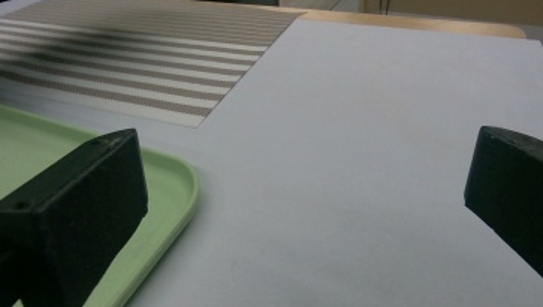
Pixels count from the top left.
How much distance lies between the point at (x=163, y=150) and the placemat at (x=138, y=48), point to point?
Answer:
20.0 centimeters.
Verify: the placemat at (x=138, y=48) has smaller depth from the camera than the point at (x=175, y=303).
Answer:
No.
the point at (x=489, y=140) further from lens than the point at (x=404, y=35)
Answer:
No.
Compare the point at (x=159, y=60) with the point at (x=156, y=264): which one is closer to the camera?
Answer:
The point at (x=156, y=264).
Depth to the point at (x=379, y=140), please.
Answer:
22.7 centimeters.
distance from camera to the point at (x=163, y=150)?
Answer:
23.7 centimeters.
